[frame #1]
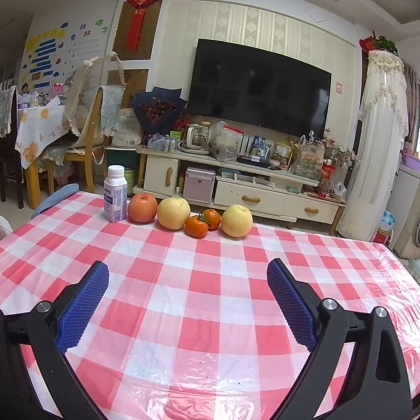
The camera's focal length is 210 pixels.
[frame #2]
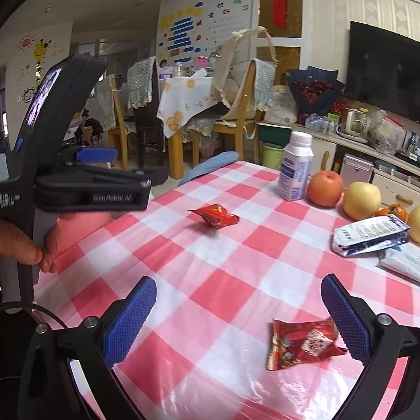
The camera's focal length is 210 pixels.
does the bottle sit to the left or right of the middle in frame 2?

right

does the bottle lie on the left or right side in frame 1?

left

